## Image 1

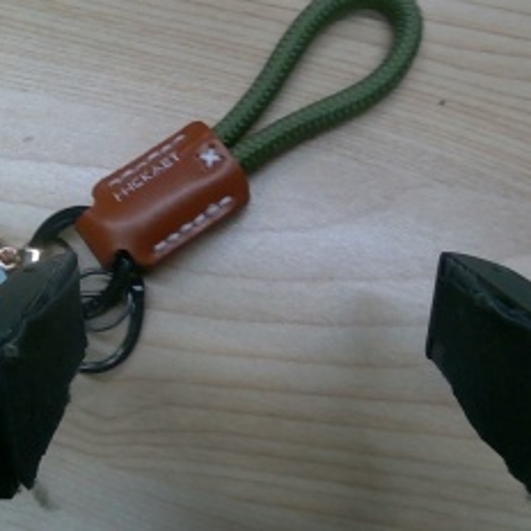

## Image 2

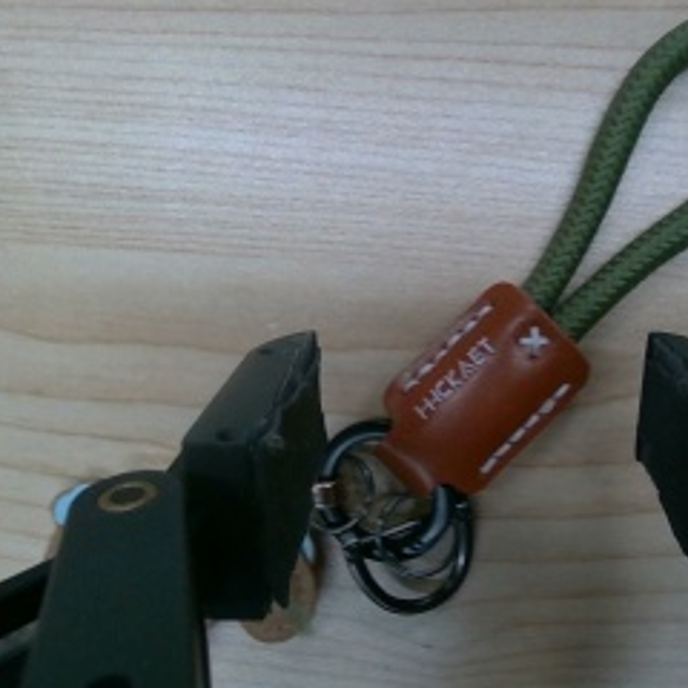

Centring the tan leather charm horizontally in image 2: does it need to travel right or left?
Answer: left
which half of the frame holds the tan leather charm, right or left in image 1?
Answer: left
